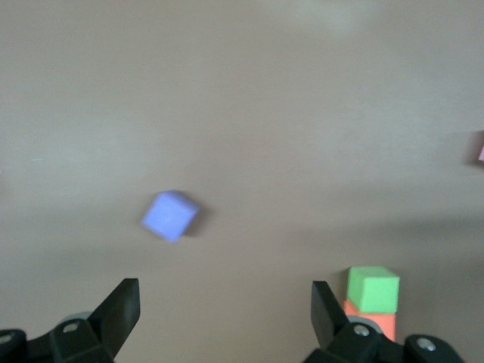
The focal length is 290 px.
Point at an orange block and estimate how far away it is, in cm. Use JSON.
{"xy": [386, 321], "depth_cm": 47.4}
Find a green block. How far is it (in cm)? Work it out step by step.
Location: (372, 283)
Edges: (348, 288), (398, 290)
Size in pixels = sqrt((398 - 348)^2 + (290 - 288)^2) = 50 px
Actual size ≈ 8.1 cm
Distance = focal length * actual size / size in pixels = 290 * 8.1 / 50 = 47.0 cm
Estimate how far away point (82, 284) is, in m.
0.52
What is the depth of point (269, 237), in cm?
52.6
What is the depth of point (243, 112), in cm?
51.2
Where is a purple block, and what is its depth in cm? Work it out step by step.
Location: (169, 217)
Edges: (152, 203), (187, 226)
Size in pixels = sqrt((187 - 152)^2 + (226 - 203)^2) = 42 px
Actual size ≈ 6.6 cm
Distance = focal length * actual size / size in pixels = 290 * 6.6 / 42 = 45.6 cm
